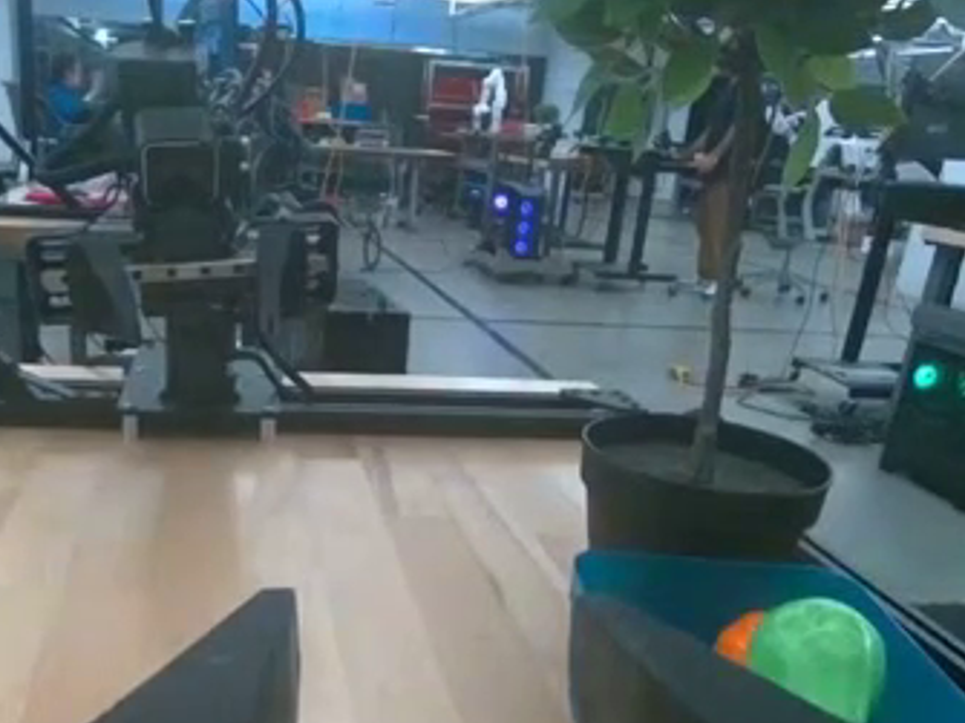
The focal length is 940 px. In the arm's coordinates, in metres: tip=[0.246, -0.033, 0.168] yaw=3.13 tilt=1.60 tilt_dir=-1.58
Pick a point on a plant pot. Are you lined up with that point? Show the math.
Plant pot: at (741, 517)
Where the gripper would land if lowered straight down: below the picture
Error right in the picture: about 0.173 m
Error up in the picture: about 0.294 m
Picture right, in the arm's axes = (cos(yaw), sin(yaw)) = (cos(3.13), sin(3.13)) = (-1.000, 0.012)
Picture up, in the arm's axes = (-sin(yaw), cos(yaw)) = (-0.012, -1.000)
Move = error right * picture right + error up * picture up = 0.173 * (-1.000, 0.012) + 0.294 * (-0.012, -1.000) = (-0.177, -0.292) m
Goal = tip + move = (0.246, -0.033) + (-0.177, -0.292) = (0.069, -0.325) m
Length of the move = sqrt((-0.177)^2 + (-0.292)^2) = 0.341 m
Lined up (within 0.02 m)? 0.341 >= 0.02, so no
